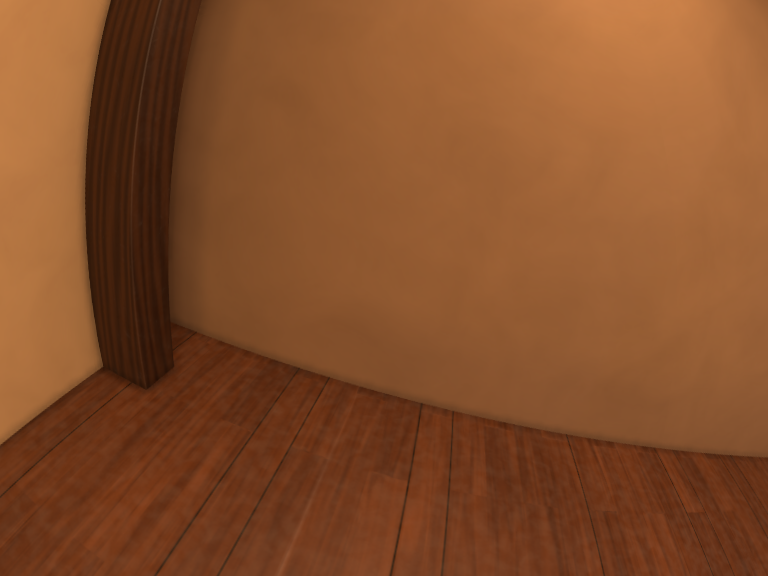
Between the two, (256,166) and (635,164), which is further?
(256,166)

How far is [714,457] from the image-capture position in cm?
125.8

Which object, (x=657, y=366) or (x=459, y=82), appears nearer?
(x=459, y=82)

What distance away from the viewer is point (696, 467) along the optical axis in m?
1.194

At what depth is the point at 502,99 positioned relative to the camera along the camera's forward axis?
3.364ft

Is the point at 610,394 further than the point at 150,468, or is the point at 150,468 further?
the point at 610,394

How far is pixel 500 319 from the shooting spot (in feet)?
4.161

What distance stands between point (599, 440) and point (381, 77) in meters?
1.678

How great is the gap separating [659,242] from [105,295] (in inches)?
75.46

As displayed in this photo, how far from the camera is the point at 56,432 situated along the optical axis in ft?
2.608

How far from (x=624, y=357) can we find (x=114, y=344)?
6.230 feet

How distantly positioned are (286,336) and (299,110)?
0.859 m

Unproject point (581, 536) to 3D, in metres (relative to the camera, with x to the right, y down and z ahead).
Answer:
(0.628, 0.790, 0.886)

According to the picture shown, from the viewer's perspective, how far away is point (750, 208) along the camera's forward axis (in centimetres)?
92.4

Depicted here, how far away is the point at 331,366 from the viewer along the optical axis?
1460 millimetres

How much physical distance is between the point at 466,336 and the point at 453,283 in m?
0.207

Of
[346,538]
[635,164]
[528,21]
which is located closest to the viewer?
[346,538]

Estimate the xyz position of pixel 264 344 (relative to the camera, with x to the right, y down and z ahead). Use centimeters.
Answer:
(-49.7, 23.5, 148.7)

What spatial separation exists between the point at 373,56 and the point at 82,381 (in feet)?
5.038

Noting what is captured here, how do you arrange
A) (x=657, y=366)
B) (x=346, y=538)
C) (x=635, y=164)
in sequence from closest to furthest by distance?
(x=346, y=538) → (x=635, y=164) → (x=657, y=366)

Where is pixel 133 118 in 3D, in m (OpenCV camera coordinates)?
(-0.685, -0.464, 0.787)

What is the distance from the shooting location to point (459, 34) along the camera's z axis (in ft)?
3.199

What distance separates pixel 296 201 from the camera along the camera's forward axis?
125.8 cm
